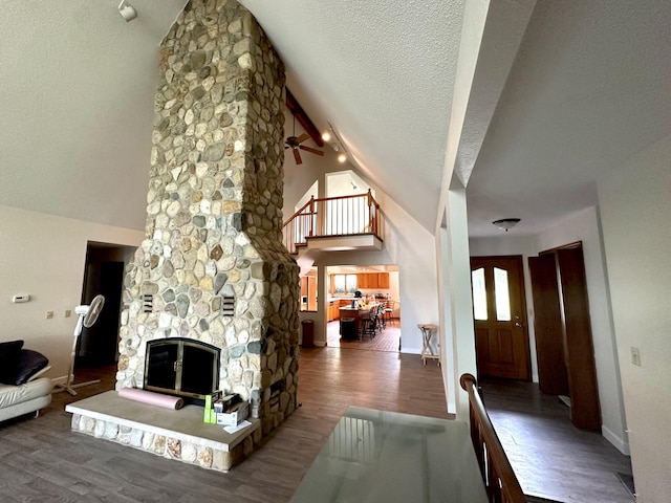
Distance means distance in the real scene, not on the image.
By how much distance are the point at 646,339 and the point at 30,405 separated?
5.77m

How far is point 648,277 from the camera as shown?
1.82 meters

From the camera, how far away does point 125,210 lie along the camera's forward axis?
5047 millimetres

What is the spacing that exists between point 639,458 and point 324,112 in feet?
16.9

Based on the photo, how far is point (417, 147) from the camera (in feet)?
7.36

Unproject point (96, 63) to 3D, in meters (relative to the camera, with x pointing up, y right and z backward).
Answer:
(2.34, -2.96, -3.31)

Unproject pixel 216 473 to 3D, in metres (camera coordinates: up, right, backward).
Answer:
(-1.83, -0.98, -2.20)

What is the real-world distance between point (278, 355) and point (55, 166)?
4.19 m

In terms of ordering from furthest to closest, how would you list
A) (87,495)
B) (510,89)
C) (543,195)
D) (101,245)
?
1. (101,245)
2. (543,195)
3. (87,495)
4. (510,89)

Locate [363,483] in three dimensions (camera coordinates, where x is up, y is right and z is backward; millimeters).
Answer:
(-1235, 148, -1419)

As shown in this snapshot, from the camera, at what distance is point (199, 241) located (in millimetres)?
3010

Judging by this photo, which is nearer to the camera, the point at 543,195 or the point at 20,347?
the point at 543,195

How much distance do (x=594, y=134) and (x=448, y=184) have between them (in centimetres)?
90

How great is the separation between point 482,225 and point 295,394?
3.57 metres

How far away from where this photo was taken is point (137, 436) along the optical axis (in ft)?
8.29

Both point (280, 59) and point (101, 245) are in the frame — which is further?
point (101, 245)

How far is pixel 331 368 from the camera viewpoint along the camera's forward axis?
5.16 metres

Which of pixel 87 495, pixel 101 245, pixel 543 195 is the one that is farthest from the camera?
pixel 101 245

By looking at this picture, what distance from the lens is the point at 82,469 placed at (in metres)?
2.19

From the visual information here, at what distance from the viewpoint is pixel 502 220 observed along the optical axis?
356cm

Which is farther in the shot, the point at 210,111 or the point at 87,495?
the point at 210,111

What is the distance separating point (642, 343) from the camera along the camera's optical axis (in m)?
1.88

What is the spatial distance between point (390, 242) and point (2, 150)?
22.2 feet
